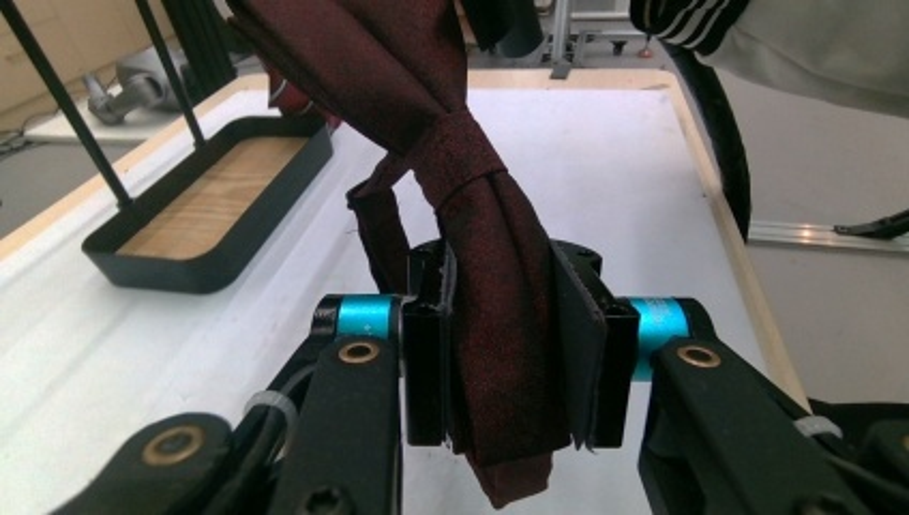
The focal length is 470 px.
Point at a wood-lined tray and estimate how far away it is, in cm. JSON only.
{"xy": [179, 243], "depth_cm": 32.5}
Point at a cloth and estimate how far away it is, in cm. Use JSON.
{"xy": [369, 54], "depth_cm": 8.9}
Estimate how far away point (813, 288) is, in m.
1.083
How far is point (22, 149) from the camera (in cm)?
204.1
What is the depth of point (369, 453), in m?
0.052
